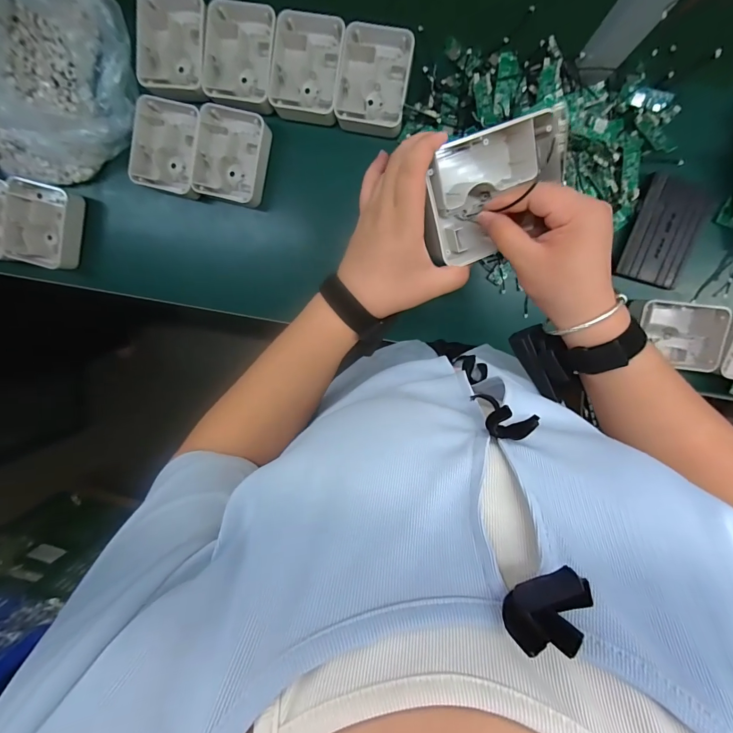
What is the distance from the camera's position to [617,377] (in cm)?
29.2

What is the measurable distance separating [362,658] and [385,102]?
25.14 inches

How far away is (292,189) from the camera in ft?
2.05

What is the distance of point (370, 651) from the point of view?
0.15 metres

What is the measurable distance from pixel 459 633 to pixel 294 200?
2.114 ft

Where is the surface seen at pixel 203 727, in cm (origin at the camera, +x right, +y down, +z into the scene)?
(-5.9, 13.1, 14.2)

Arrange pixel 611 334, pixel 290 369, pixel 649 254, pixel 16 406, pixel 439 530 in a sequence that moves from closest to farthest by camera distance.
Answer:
pixel 439 530
pixel 611 334
pixel 290 369
pixel 649 254
pixel 16 406

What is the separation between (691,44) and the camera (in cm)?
48.0

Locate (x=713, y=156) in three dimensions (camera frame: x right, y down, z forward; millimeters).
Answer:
(500, -303, 501)

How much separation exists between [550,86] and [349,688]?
63.6 centimetres

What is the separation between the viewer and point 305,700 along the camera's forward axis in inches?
5.67

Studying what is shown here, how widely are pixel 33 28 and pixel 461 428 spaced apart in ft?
2.71

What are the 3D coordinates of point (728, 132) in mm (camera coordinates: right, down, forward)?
(517, -334, 494)

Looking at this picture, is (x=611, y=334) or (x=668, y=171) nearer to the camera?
(x=611, y=334)

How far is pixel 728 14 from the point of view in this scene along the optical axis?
45.1 cm

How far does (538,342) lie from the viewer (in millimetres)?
330

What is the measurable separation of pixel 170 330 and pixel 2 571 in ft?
2.99

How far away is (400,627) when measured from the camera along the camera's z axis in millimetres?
161

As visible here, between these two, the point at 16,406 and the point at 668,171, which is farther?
the point at 16,406

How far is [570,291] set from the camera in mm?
279

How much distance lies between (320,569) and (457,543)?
0.220 feet

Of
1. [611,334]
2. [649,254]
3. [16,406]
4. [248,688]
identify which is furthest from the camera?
[16,406]

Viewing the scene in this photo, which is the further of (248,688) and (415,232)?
(415,232)
